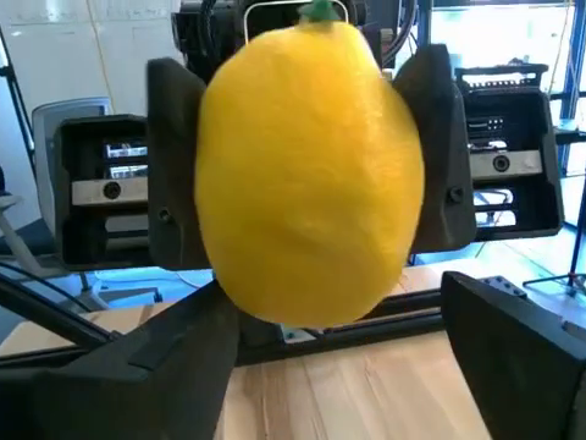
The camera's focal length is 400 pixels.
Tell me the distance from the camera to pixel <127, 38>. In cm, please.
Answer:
268.4 cm.
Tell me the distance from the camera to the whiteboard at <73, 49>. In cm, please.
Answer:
264.7 cm.
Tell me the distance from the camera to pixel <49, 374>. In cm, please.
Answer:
3.8 cm.
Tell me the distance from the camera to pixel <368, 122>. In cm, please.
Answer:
6.8 cm.
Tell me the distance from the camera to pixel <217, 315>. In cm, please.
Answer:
8.3 cm.
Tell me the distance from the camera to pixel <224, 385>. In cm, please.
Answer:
9.0 cm.
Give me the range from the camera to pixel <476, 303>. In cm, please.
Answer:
8.5 cm.
